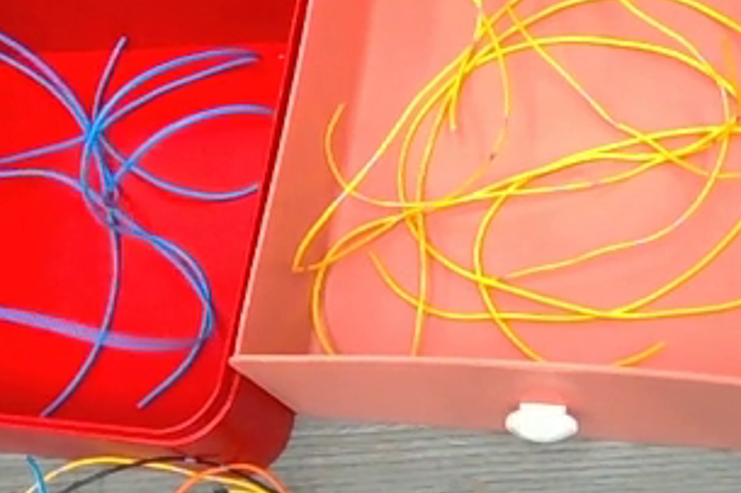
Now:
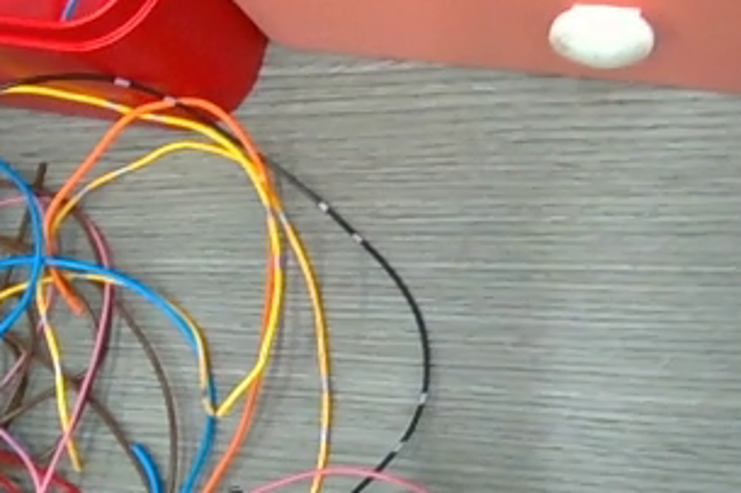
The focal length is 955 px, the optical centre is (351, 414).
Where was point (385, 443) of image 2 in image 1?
out of view
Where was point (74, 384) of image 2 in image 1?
out of view
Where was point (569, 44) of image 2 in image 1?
[520, 432]
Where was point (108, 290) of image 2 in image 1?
out of view
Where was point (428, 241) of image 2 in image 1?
out of view
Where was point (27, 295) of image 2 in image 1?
out of view
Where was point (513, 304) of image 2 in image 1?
out of view
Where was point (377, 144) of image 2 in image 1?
[382, 486]
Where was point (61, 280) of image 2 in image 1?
out of view
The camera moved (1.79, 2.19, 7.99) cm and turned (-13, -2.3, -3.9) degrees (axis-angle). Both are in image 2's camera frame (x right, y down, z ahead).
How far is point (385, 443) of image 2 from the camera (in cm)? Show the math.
Same point in image 1: out of view, so can't triangulate
Estimated depth ≈ 24.2 cm
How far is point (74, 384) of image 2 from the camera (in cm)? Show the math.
Same point in image 1: out of view, so can't triangulate
Estimated depth ≈ 26.6 cm
